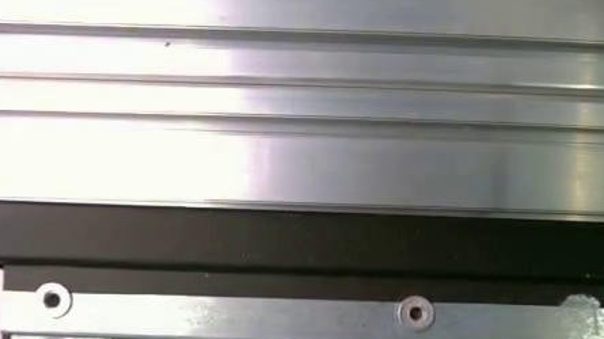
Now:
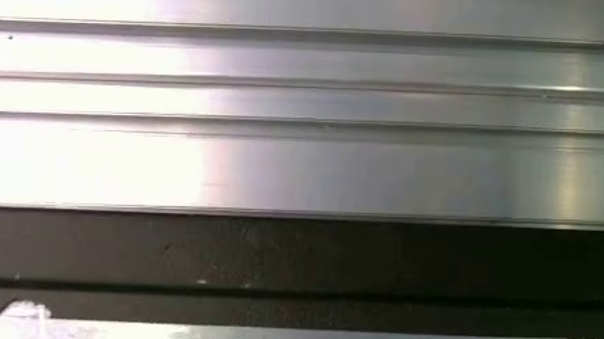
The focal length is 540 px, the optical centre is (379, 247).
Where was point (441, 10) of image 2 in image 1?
[585, 18]
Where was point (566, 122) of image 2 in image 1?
out of view
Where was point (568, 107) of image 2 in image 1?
out of view
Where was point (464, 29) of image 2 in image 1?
out of view
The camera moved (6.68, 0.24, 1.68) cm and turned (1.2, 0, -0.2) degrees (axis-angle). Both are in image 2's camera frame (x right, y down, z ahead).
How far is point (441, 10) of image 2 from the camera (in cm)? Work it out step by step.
Same point in image 1: (585, 18)
Lens distortion: small
Without the rotation = (585, 18) rotated by (-1.2, 0, 0.2) degrees = (584, 32)
Shift in x = 584 − 441 = 143 px
Pixels from centre = 584 − 379 = 205 px
Depth = (focal length × move right − pixels from centre × move ahead) ÷ shift = (540 × 6.68 − 205 × 1.68) ÷ 143 = (3607.2 − 344.4) ÷ 143 = 3262.8 ÷ 143 = 22.8 cm
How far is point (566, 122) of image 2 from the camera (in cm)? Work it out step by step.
Same point in image 1: out of view, so can't triangulate
Estimated depth ≈ 22.5 cm
